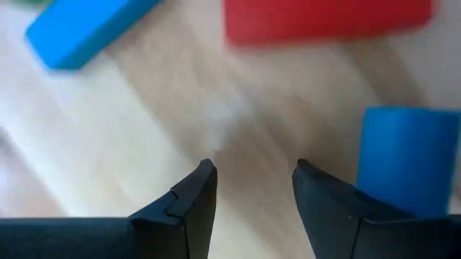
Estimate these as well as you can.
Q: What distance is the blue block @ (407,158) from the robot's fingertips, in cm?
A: Roughly 5.9 cm.
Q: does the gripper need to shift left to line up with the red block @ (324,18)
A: No
